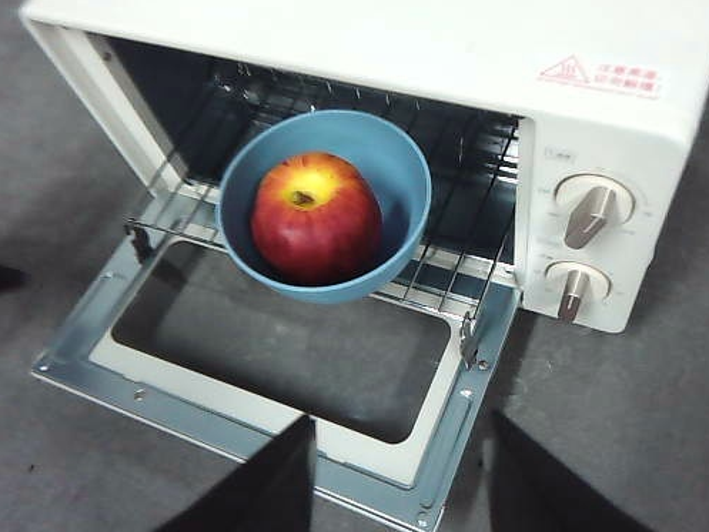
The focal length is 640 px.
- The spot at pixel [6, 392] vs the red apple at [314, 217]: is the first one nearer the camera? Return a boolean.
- false
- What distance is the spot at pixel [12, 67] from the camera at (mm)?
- Depth: 691mm.
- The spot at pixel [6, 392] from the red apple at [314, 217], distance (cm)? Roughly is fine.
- My estimate is 30cm.
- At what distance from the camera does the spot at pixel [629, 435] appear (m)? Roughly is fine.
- About 0.39m.
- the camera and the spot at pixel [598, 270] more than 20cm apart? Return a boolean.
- true
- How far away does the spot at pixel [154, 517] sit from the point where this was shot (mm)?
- I'd estimate 417mm.
